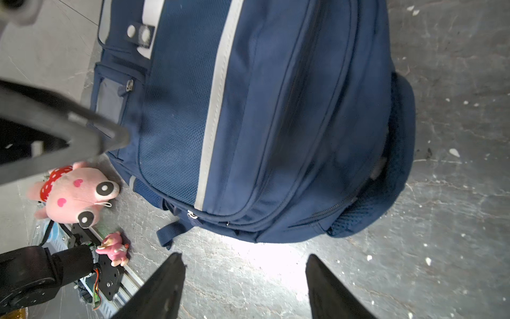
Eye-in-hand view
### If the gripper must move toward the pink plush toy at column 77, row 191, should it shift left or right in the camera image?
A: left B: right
A

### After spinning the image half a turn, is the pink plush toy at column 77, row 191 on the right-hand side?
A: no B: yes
B

